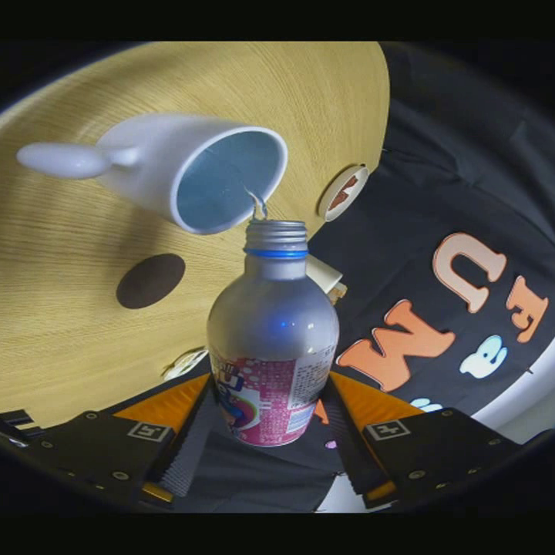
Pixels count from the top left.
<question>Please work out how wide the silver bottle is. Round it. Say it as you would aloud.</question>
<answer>Six centimetres</answer>
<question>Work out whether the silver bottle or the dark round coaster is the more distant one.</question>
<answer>The dark round coaster</answer>
